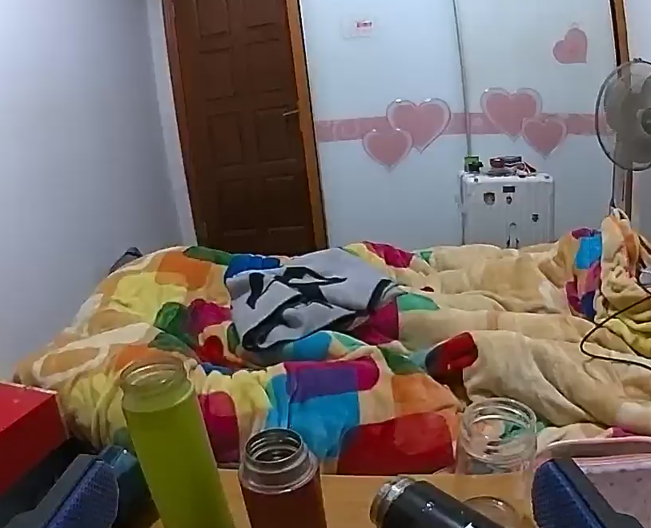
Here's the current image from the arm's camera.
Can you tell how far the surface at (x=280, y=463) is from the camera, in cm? It's 32.9 centimetres away.
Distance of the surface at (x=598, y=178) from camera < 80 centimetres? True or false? False
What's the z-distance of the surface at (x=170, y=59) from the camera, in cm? 282.6 centimetres.
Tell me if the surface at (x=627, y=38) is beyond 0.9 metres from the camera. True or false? True
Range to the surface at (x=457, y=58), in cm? 208.9 centimetres, roughly.
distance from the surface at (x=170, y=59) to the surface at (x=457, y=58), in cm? roughly 175.4 centimetres
